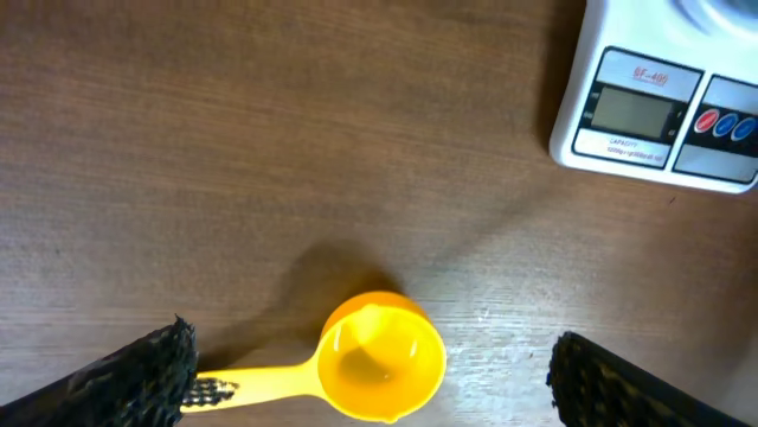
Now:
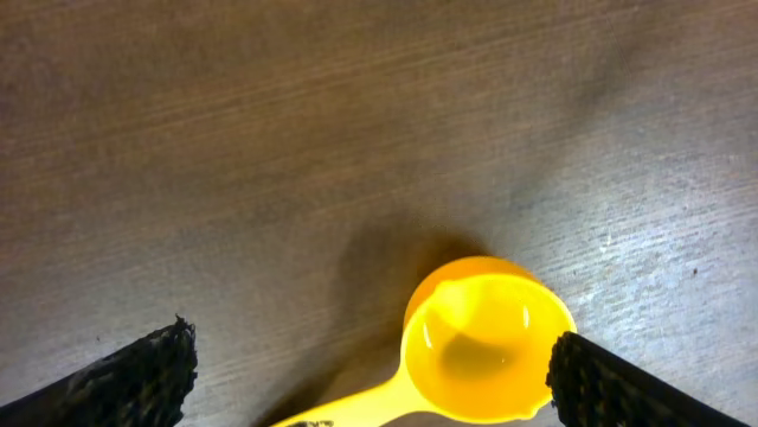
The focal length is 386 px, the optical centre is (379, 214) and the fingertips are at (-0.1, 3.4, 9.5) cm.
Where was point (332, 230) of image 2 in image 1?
[298, 235]
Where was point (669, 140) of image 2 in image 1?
[546, 260]
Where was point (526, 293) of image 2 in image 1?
[421, 332]
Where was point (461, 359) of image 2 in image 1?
[355, 367]
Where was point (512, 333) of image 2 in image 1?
[398, 359]
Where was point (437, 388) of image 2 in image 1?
[331, 382]
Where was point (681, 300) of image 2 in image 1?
[516, 372]
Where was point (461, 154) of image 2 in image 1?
[413, 217]
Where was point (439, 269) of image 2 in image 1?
[368, 294]
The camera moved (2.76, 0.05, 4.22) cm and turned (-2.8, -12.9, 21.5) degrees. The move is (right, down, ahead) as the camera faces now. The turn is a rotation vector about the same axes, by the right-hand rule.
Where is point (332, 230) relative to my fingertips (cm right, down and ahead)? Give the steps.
Same point in image 1: (298, 235)
Lens distortion: small
Without the rotation = (298, 235) rotated by (2.8, 12.9, -21.5) degrees = (394, 228)
Parallax in x = 394 - 332 = 62 px
Pixels from centre = 394 - 379 = 15 px
Depth = (focal length * move right - pixels from centre * move ahead) / parallax = (386 * 2.76 - 15 * 4.22) / 62 = (1065.36 - 63.3) / 62 = 1002.06 / 62 = 16.2 cm
Right of the camera = (x - centre x) * depth / focal length = (332 - 379) * 16.2 / 386 = -2.0 cm
Down from the camera = (y - centre y) * depth / focal length = (230 - 214) * 16.2 / 386 = 0.7 cm
From the fingertips = (right, down, depth) - fingertips = (-2.0, 0.7, 16.2) - (-0.1, 3.4, 9.5) = (-1.9, -2.7, 6.7) cm
Is that point where the fingertips would close? no
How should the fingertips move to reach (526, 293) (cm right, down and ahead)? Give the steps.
Same point in image 1: (421, 332)
Lens distortion: small
Without the rotation = (421, 332) rotated by (2.8, 12.9, -21.5) degrees = (550, 277)
Parallax in x = 550 - 526 = 24 px
Pixels from centre = 550 - 379 = 171 px
Depth = (focal length * move right - pixels from centre * move ahead) / parallax = (386 * 2.76 - 171 * 4.22) / 24 = (1065.36 - 721.62) / 24 = 343.74 / 24 = 14.3 cm
Right of the camera = (x - centre x) * depth / focal length = (526 - 379) * 14.3 / 386 = 5.4 cm
Down from the camera = (y - centre y) * depth / focal length = (293 - 214) * 14.3 / 386 = 2.9 cm
From the fingertips = (right, down, depth) - fingertips = (5.4, 2.9, 14.3) - (-0.1, 3.4, 9.5) = (5.5, -0.5, 4.8) cm
Is that point where the fingertips would close? no
